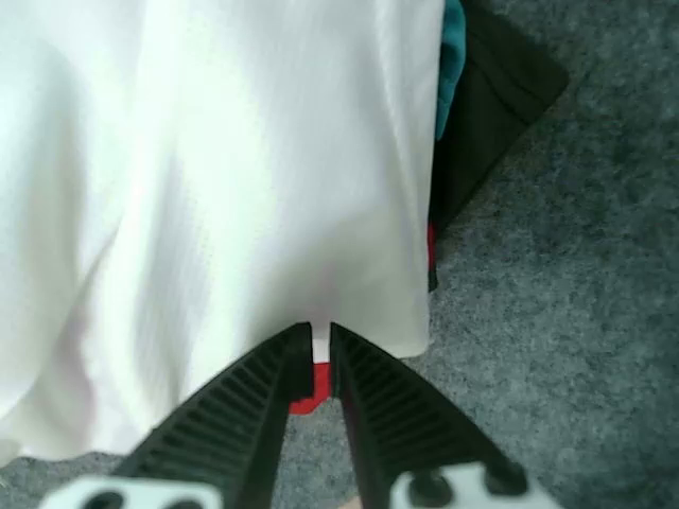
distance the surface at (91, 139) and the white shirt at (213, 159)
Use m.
0.021

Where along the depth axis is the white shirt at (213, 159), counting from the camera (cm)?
8.9

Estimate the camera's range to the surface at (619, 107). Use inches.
6.0

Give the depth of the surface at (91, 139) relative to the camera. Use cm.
8.4

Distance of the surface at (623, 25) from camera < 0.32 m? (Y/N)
Y

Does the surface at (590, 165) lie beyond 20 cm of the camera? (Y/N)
N

